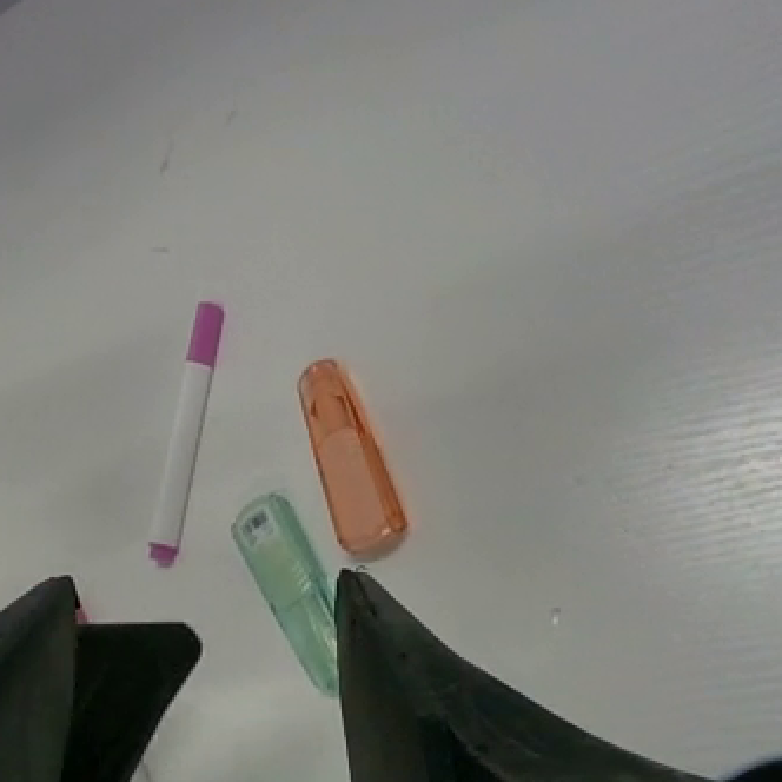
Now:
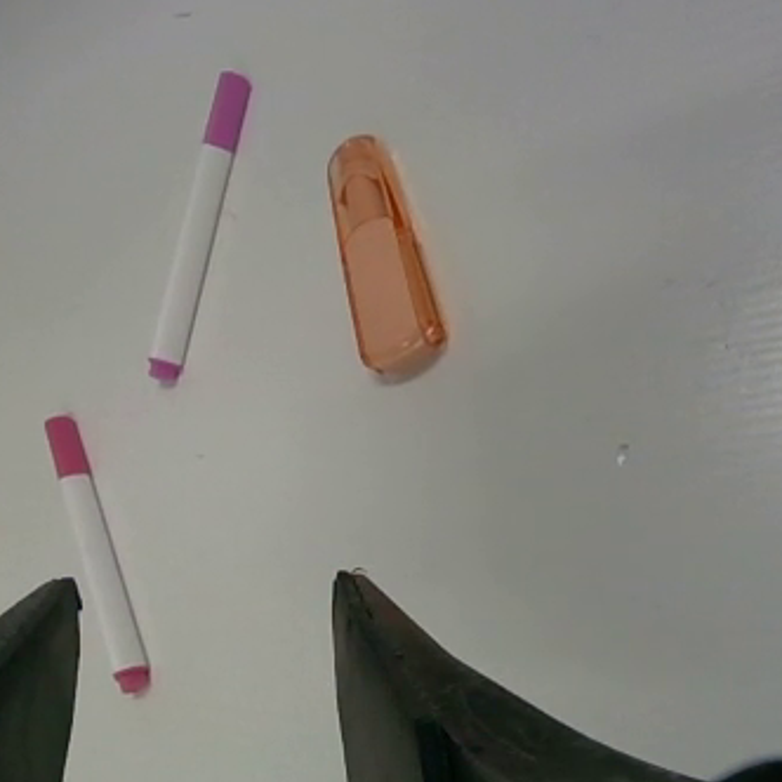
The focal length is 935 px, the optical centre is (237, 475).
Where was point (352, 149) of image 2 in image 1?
[318, 371]
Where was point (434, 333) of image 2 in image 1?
[398, 522]
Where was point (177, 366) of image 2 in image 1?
[173, 549]
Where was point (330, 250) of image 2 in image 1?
[303, 451]
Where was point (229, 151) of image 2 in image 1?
[209, 368]
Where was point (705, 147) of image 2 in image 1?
[594, 378]
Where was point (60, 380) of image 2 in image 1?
[61, 561]
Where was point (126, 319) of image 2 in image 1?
[121, 507]
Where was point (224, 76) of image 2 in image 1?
[202, 305]
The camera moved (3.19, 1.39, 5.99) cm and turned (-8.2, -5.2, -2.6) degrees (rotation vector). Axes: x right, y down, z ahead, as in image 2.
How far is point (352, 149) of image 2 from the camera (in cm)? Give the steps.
In image 1: (318, 371)
Lens distortion: small
Corrected for the turn = (318, 371) rotated by (8.2, 5.2, 2.6) degrees = (416, 236)
Parallax in y = 236 − 149 = 87 px
Pixels from centre = 236 − 475 = -239 px
Depth = (focal length × move down − pixels from centre × move ahead) ÷ parallax = (935 × 1.39 − (-239) × 5.99) ÷ 87 = (1299.65 − (-1431.61)) ÷ 87 = 2731.26 ÷ 87 = 31.4 cm
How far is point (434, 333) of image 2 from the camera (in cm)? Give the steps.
In image 1: (398, 522)
Lens distortion: small
Corrected for the turn = (398, 522) rotated by (8.2, 5.2, 2.6) degrees = (488, 397)
Parallax in y = 397 − 333 = 64 px
Pixels from centre = 397 − 475 = -78 px
Depth = (focal length × move down − pixels from centre × move ahead) ÷ parallax = (935 × 1.39 − (-78) × 5.99) ÷ 64 = (1299.65 − (-467.22)) ÷ 64 = 1766.87 ÷ 64 = 27.6 cm
